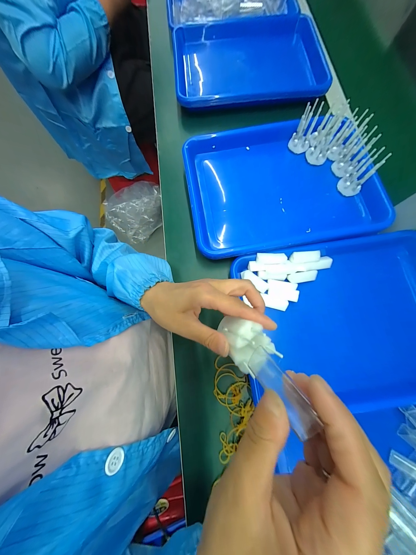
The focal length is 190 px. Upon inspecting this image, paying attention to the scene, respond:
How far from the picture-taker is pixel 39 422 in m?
0.140

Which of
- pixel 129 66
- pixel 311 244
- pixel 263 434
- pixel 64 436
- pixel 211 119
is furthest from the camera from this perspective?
pixel 129 66

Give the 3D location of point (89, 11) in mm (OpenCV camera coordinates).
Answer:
(-321, -724, 503)

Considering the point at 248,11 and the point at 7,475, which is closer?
the point at 7,475

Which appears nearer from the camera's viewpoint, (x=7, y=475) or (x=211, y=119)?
(x=7, y=475)

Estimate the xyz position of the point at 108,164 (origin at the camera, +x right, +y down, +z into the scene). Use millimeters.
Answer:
(-485, -553, 903)

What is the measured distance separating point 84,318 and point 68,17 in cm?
83.0

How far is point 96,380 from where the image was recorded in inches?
7.29

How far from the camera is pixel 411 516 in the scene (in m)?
0.231

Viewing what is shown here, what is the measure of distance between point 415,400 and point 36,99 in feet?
4.246

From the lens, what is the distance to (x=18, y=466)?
0.435 feet

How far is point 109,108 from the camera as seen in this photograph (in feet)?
2.138

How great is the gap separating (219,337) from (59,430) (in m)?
0.155

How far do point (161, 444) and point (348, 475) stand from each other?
270 mm

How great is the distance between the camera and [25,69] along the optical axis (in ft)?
1.813

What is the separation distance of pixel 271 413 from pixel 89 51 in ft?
2.821

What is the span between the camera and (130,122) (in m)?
0.678

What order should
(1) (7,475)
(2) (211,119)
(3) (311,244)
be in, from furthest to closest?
(2) (211,119)
(3) (311,244)
(1) (7,475)

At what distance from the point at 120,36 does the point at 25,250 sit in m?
0.862

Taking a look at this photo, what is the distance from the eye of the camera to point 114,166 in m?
0.915

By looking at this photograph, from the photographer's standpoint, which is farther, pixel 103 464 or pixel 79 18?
pixel 79 18

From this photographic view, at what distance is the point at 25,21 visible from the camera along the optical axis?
1.401 feet

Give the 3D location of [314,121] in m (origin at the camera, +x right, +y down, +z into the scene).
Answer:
(0.188, -0.275, 0.328)
